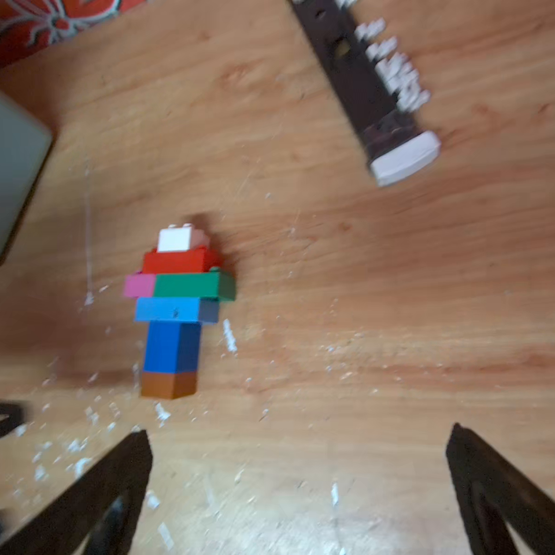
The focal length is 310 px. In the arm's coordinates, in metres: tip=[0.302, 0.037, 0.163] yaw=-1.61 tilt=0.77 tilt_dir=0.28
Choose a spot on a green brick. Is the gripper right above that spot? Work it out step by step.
Green brick: pixel (214, 284)
Where the gripper would land: (359, 396)
Gap right in the picture ≈ -0.110 m
Gap up in the picture ≈ 0.079 m
Picture right, in the arm's axes = (cos(yaw), sin(yaw)) = (cos(-1.61), sin(-1.61)) = (-0.039, -0.999)
Picture up, in the arm's axes = (-sin(yaw), cos(yaw)) = (0.999, -0.039)
Move = gap right * picture right + gap up * picture up = -0.110 * (-0.039, -0.999) + 0.079 * (0.999, -0.039) = (0.083, 0.107) m
Target = tip + move = (0.302, 0.037) + (0.083, 0.107) = (0.385, 0.144) m
Distance to move = sqrt(0.083^2 + 0.107^2) = 0.135 m
Lined up (within 0.02 m)? 0.135 >= 0.02, so no
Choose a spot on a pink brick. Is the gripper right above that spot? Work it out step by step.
Pink brick: pixel (140, 282)
Where the gripper would land: (359, 396)
Gap right in the picture ≈ -0.183 m
Gap up in the picture ≈ 0.084 m
Picture right, in the arm's axes = (cos(yaw), sin(yaw)) = (cos(-1.61), sin(-1.61)) = (-0.039, -0.999)
Picture up, in the arm's axes = (-sin(yaw), cos(yaw)) = (0.999, -0.039)
Move = gap right * picture right + gap up * picture up = -0.183 * (-0.039, -0.999) + 0.084 * (0.999, -0.039) = (0.091, 0.180) m
Target = tip + move = (0.302, 0.037) + (0.091, 0.180) = (0.393, 0.217) m
Distance to move = sqrt(0.091^2 + 0.180^2) = 0.202 m
Lined up (within 0.02 m)? 0.202 >= 0.02, so no
